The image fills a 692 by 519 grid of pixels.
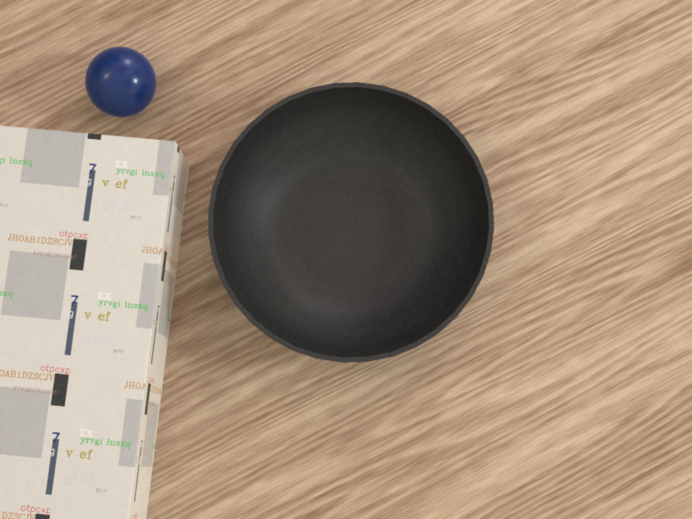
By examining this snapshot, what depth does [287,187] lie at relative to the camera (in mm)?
719

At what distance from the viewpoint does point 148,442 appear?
677mm

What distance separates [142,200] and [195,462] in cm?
16.4

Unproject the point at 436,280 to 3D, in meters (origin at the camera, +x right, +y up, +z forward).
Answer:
(0.055, -0.013, 0.700)

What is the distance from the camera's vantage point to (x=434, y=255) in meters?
0.708

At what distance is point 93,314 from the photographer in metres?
0.655

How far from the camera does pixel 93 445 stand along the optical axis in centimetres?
64.3

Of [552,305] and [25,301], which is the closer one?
[25,301]

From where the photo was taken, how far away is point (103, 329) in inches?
25.73

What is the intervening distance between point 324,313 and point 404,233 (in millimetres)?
72

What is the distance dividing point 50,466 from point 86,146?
7.30 inches

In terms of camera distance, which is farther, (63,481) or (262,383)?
(262,383)

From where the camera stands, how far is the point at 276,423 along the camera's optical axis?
2.300 feet

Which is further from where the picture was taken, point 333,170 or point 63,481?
point 333,170

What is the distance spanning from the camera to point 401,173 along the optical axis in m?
0.720

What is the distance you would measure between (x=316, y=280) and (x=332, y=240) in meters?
0.027

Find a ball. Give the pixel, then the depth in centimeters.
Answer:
(120, 81), 69.5 centimeters

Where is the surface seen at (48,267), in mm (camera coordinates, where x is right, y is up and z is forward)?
(-172, -4, 660)
